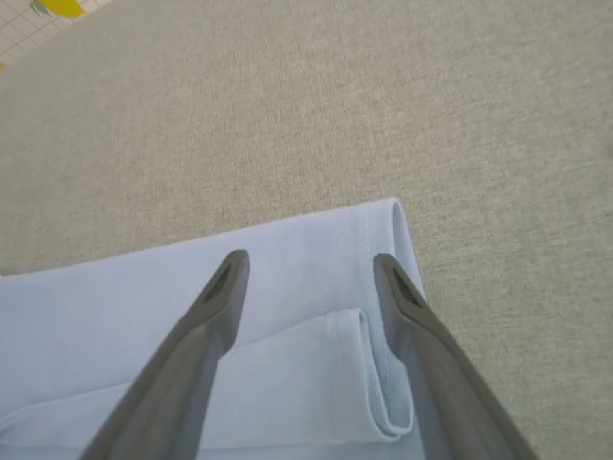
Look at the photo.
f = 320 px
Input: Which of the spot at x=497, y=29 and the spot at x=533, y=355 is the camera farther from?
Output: The spot at x=497, y=29
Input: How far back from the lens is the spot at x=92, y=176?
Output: 22.8 cm
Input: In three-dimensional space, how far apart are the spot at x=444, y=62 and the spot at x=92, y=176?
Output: 23.9 cm
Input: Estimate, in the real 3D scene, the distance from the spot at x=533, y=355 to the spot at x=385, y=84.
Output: 14.3 cm
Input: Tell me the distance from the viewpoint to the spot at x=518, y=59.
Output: 15.5 cm
